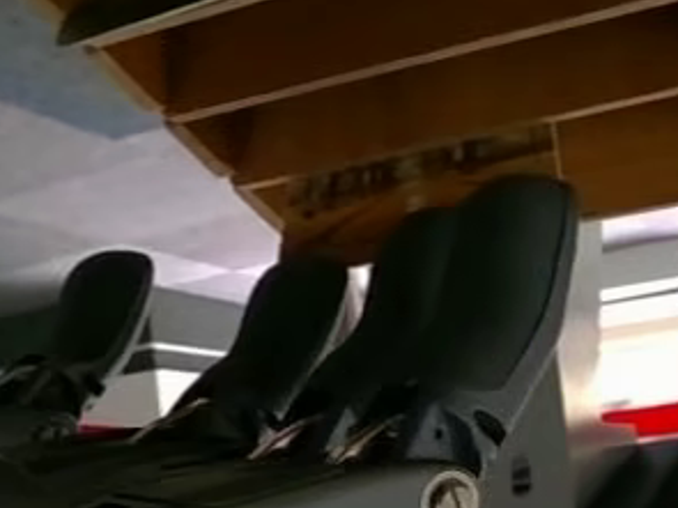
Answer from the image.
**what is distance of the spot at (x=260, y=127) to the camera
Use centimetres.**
21.5 cm.

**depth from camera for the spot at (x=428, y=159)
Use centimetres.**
20.9 cm.

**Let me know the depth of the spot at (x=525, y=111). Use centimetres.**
20.8 cm.

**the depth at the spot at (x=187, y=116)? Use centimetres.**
20.0 cm.

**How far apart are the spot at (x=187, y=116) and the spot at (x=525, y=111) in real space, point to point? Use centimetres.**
7.0 cm.

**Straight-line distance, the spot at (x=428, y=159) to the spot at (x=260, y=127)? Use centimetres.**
3.7 cm.

